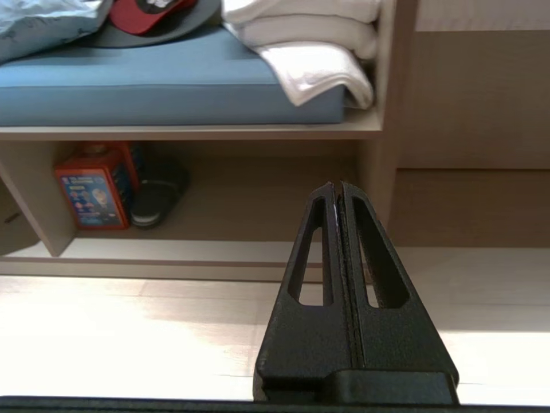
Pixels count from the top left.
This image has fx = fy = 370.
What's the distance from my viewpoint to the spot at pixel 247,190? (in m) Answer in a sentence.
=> That's 1.143 m.
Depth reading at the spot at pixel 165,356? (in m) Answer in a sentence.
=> The depth is 0.830 m.
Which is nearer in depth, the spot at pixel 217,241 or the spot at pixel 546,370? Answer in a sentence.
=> The spot at pixel 546,370 is closer.
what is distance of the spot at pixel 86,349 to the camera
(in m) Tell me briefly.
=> 0.862 m.
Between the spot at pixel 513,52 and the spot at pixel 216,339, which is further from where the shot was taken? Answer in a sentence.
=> The spot at pixel 513,52 is more distant.
